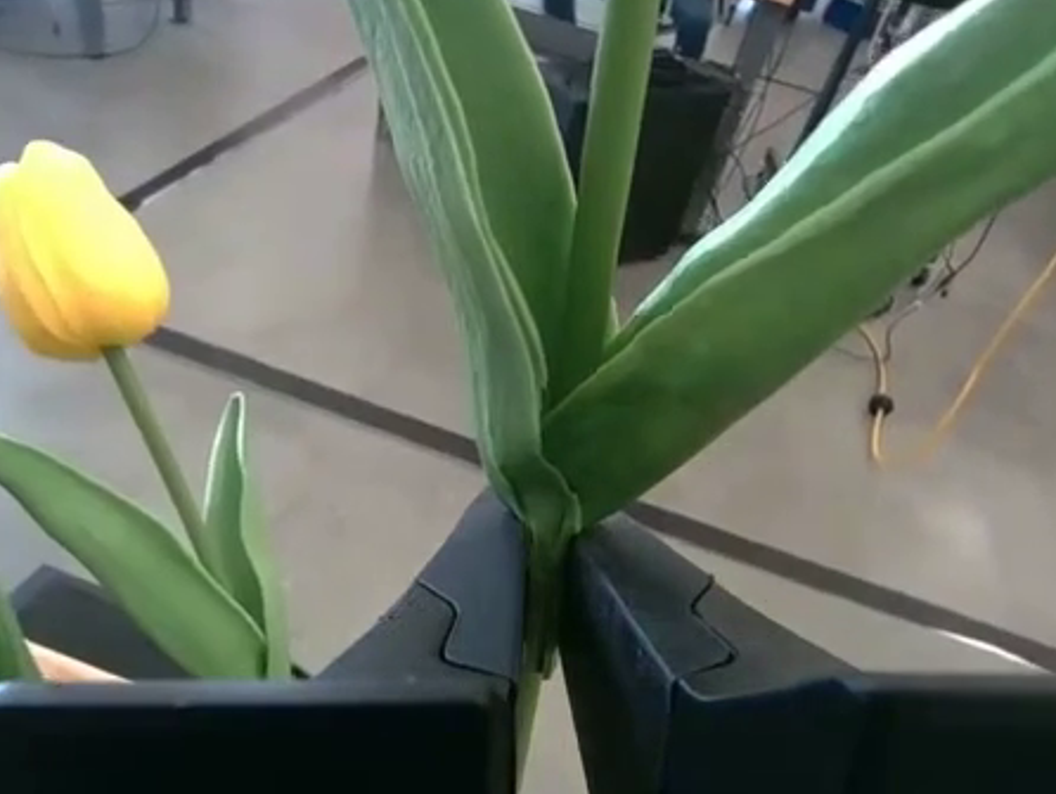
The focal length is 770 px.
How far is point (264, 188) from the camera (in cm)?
240.0
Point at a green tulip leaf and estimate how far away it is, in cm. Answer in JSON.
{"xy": [237, 551], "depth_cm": 19.4}
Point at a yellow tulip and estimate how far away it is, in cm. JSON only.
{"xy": [74, 266], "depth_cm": 16.0}
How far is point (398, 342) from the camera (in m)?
1.958
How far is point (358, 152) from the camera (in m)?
2.693
